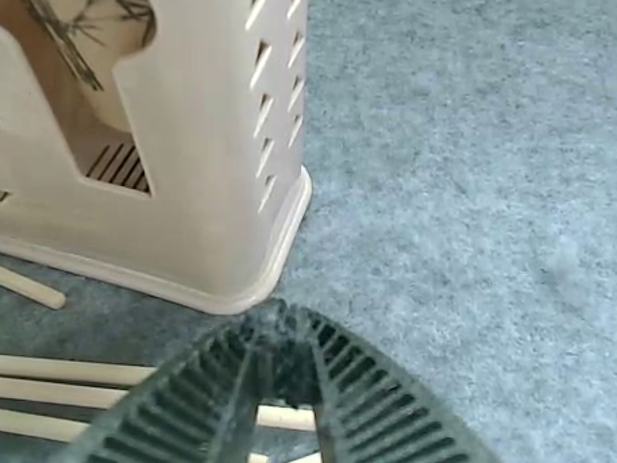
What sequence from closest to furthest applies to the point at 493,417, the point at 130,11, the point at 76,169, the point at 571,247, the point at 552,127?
the point at 130,11
the point at 76,169
the point at 493,417
the point at 571,247
the point at 552,127

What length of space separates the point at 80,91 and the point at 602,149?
0.206m

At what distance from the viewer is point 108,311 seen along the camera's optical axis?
0.674 feet

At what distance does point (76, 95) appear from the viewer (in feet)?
0.488

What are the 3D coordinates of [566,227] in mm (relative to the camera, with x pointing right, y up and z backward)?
(97, 2, -227)

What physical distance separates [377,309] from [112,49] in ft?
0.395

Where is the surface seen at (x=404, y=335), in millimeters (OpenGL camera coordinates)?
(32, -34, -202)

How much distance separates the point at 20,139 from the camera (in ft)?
0.520

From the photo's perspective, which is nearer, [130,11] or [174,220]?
[130,11]

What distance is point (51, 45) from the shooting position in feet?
0.445

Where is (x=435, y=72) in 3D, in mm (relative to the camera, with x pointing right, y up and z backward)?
(59, 74, -277)

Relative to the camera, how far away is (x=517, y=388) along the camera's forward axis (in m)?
0.191

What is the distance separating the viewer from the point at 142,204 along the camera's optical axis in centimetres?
16.7

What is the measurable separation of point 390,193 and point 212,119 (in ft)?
0.374

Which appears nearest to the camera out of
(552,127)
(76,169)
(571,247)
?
(76,169)

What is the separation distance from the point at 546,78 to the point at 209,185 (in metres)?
0.191

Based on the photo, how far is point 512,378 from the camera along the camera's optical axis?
0.193 metres

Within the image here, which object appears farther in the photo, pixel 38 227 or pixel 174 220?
pixel 38 227

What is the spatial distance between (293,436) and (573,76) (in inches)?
8.13

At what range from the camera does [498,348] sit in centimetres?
19.9

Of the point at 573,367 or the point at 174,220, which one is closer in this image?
the point at 174,220

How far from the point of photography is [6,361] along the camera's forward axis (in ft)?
0.620
